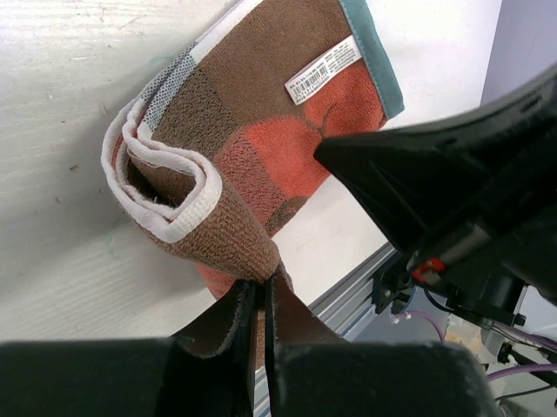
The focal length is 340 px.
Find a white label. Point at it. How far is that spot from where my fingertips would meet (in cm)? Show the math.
Where the fingertips would meet: at (265, 267), depth ~ 14.8 cm
White label: at (310, 80), depth ~ 20.5 cm
Forward = object depth - fingertip depth = 20.5 - 14.8 = 5.7 cm
Right of the fingertips ~ 2.4 cm
Down from the fingertips ~ -10.4 cm
Distance = sqrt(forward**2 + right**2 + down**2) = sqrt(5.7**2 + 2.4**2 + (-10.4)**2) = 12.1 cm
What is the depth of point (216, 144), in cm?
17.6
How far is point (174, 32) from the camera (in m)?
0.16
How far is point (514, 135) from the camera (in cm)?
12.5
